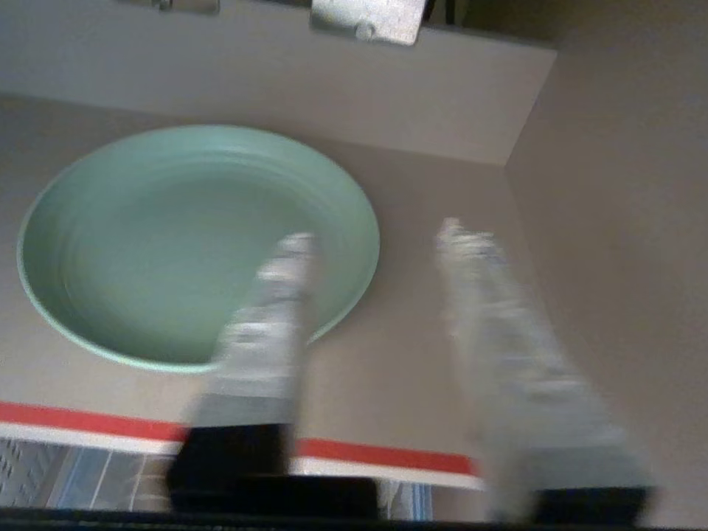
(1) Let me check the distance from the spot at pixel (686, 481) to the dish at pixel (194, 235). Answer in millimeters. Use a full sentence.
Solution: The direct distance between the spot at pixel (686, 481) and the dish at pixel (194, 235) works out to 275 mm.
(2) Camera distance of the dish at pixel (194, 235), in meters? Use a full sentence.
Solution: The distance between the lens and the dish at pixel (194, 235) is 0.303 m.
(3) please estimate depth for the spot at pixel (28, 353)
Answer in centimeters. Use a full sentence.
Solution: The depth of the spot at pixel (28, 353) is 23.8 cm.
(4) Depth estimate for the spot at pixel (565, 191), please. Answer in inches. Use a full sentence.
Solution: Looking through the camera, the spot at pixel (565, 191) is about 11.5 in away.
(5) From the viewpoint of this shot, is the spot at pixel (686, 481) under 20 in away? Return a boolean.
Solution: true
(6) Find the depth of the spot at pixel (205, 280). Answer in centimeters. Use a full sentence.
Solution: The estimated depth of the spot at pixel (205, 280) from the camera is 28.2 cm.
